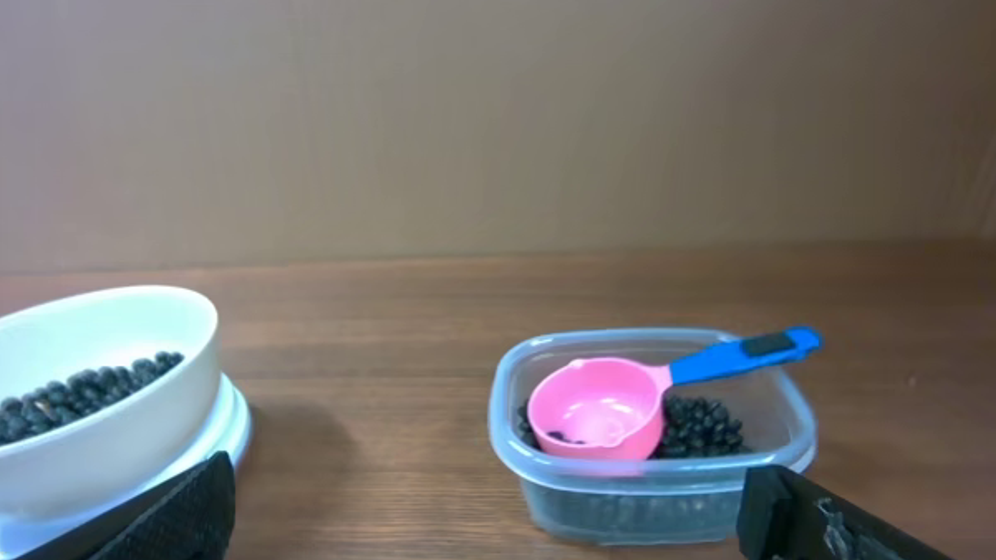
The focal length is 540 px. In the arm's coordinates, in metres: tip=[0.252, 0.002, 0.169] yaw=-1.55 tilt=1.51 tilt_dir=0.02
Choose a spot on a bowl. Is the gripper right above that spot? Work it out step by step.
Bowl: pixel (42, 477)
Where the gripper would land: below the image
Gap right in the image ≈ -0.215 m
Gap up in the image ≈ 0.108 m
Image right, in the arm's axes = (cos(yaw), sin(yaw)) = (cos(-1.55), sin(-1.55)) = (0.021, -1.000)
Image up, in the arm's axes = (-sin(yaw), cos(yaw)) = (1.000, 0.021)
Move = gap right · image right + gap up · image up = -0.215 · (0.021, -1.000) + 0.108 · (1.000, 0.021) = (0.103, 0.217) m
New position = tip + move = (0.252, 0.002) + (0.103, 0.217) = (0.355, 0.219) m
Length of the move = √(0.103² + 0.217²) = 0.240 m
Lined up (within 0.02 m)? 0.240 ≥ 0.02, so no
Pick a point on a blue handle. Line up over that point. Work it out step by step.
Blue handle: pixel (730, 358)
Where the gripper would land: below the image
Gap right in the image ≈ 0.123 m
Gap up in the image ≈ 0.173 m
Image right, in the arm's axes = (cos(yaw), sin(yaw)) = (cos(-1.55), sin(-1.55)) = (0.021, -1.000)
Image up, in the arm's axes = (-sin(yaw), cos(yaw)) = (1.000, 0.021)
Move = gap right · image right + gap up · image up = 0.123 · (0.021, -1.000) + 0.173 · (1.000, 0.021) = (0.176, -0.119) m
New position = tip + move = (0.252, 0.002) + (0.176, -0.119) = (0.428, -0.117) m
Length of the move = √(0.176² + (-0.119)²) = 0.212 m
Lined up to begin with (within 0.02 m)? 0.212 ≥ 0.02, so no
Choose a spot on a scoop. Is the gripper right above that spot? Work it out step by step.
Scoop: pixel (594, 410)
Where the gripper would land: below the image
Gap right in the image ≈ 0.052 m
Gap up in the image ≈ 0.182 m
Image right, in the arm's axes = (cos(yaw), sin(yaw)) = (cos(-1.55), sin(-1.55)) = (0.021, -1.000)
Image up, in the arm's axes = (-sin(yaw), cos(yaw)) = (1.000, 0.021)
Move = gap right · image right + gap up · image up = 0.052 · (0.021, -1.000) + 0.182 · (1.000, 0.021) = (0.183, -0.048) m
New position = tip + move = (0.252, 0.002) + (0.183, -0.048) = (0.435, -0.046) m
Length of the move = √(0.183² + (-0.048)²) = 0.189 m
Lined up (within 0.02 m)? 0.189 ≥ 0.02, so no
